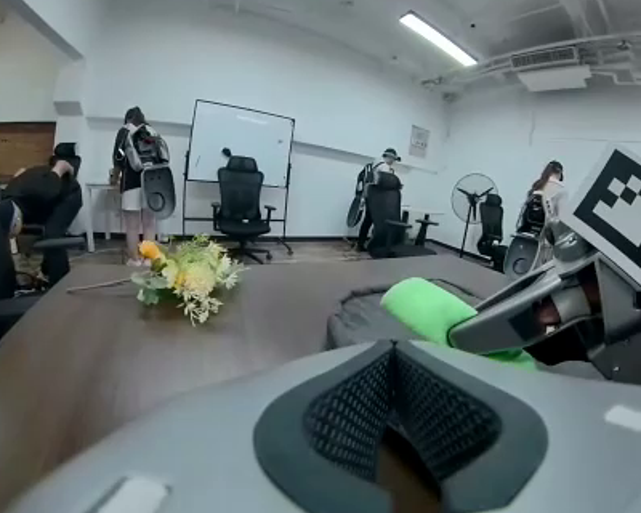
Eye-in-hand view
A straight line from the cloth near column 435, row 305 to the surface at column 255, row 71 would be 3.49 meters long.
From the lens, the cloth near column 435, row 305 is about 0.19 meters away.
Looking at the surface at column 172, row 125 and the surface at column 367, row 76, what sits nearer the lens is the surface at column 172, row 125.
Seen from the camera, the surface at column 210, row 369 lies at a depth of 0.29 meters.
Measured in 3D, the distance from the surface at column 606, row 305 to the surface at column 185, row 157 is 3.37 meters.
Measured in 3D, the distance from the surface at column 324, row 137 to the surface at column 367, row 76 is 1.21 meters.
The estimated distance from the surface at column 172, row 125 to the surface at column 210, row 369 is 3.21 meters.
